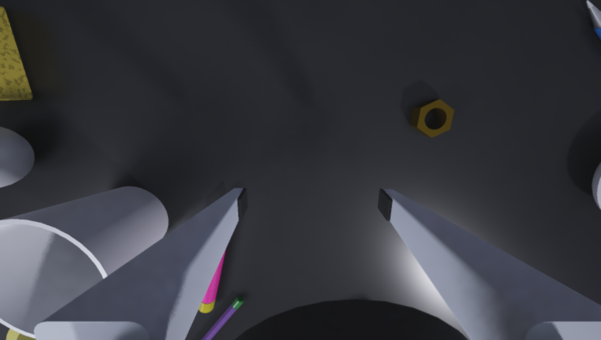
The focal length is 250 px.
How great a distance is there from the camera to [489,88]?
197 millimetres

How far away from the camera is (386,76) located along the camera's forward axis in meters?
0.196

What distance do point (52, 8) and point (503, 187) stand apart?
1.290 feet

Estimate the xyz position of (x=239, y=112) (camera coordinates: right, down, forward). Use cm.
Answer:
(-5.0, -4.7, 20.6)

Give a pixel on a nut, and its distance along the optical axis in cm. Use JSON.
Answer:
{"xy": [440, 122], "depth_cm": 19.9}

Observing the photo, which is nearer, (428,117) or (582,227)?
(428,117)

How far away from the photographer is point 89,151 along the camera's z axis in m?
0.218

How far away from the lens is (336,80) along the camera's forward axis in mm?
198

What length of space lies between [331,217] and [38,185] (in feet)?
0.889

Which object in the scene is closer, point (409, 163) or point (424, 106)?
point (424, 106)

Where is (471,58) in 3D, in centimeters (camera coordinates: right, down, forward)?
(13.2, -8.6, 19.2)

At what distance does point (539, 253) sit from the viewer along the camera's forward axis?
23.9 centimetres

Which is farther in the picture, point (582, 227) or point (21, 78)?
point (582, 227)

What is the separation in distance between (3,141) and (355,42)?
10.90 inches

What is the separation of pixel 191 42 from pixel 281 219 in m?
0.165

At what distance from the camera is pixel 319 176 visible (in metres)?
0.221

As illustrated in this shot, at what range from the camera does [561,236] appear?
0.233 meters

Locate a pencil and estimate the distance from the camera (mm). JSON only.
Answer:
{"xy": [224, 318], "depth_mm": 258}

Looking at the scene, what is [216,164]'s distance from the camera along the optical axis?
219mm

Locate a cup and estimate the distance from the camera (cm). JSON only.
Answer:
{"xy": [62, 265], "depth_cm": 19.4}
